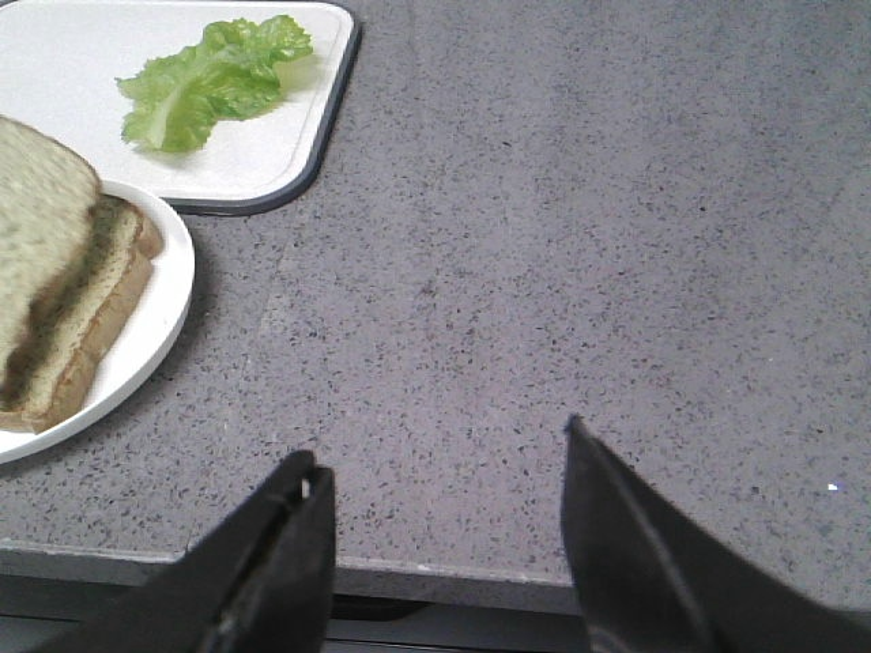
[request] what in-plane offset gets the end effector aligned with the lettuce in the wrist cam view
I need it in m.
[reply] Left by 0.145m, then up by 0.058m.
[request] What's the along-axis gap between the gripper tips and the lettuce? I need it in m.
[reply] 0.377m.
